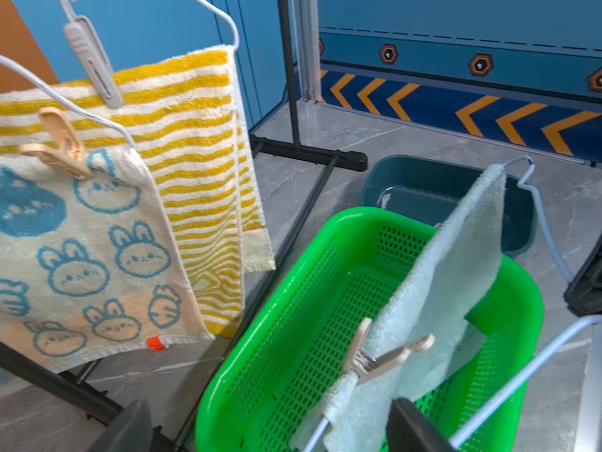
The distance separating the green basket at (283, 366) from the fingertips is 37.5 cm.
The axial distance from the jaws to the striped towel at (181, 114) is 23.2 cm.
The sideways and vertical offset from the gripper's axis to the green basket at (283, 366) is 1.5 cm to the right and 27.0 cm down.
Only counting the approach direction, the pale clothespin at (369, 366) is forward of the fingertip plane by 11.7 cm.
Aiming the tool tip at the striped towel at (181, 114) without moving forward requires 7.8 cm to the left and 4.1 cm up.
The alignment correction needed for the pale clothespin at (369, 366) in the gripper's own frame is 7.3 cm to the right and 11.1 cm down.
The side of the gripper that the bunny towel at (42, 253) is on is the left.
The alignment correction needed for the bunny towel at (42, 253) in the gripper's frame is 19.0 cm to the left and 5.3 cm down.
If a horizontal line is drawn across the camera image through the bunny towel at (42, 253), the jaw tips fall below it.
